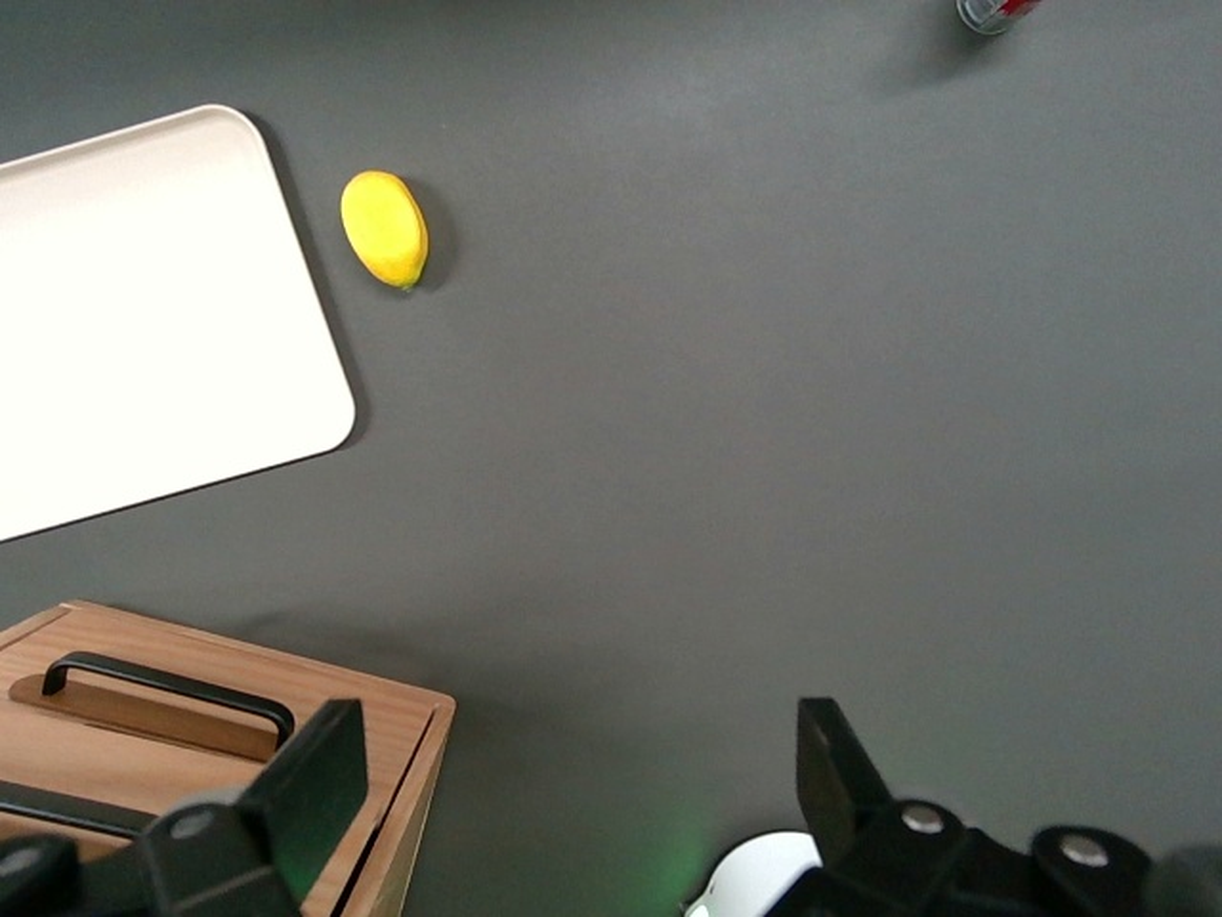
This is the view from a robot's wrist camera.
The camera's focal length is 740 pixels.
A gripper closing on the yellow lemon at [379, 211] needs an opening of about 5.5cm.
